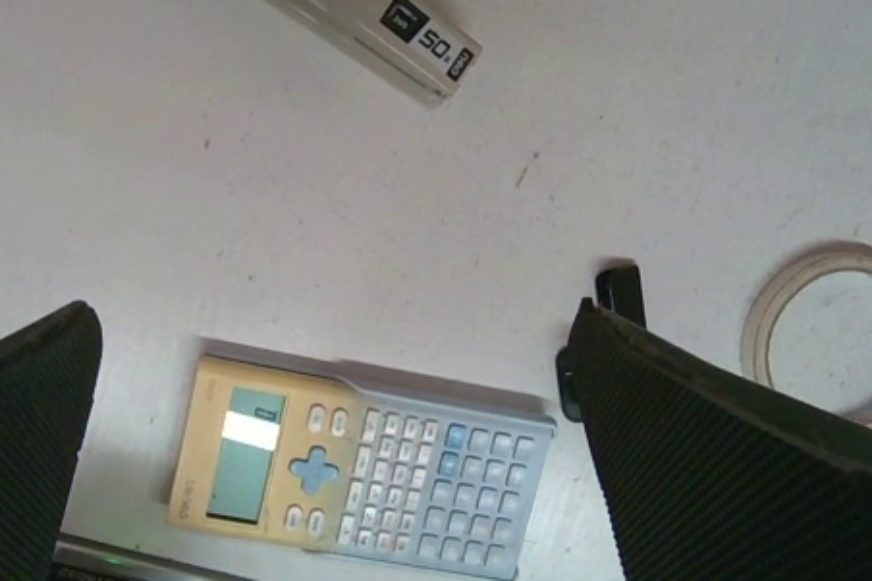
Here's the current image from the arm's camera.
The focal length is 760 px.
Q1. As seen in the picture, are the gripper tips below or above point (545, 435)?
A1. above

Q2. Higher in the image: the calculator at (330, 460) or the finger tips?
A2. the finger tips

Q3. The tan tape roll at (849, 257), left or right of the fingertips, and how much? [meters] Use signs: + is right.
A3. 0.243

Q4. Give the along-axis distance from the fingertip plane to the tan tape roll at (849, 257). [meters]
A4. 0.135

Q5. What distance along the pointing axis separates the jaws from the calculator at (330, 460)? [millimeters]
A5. 51

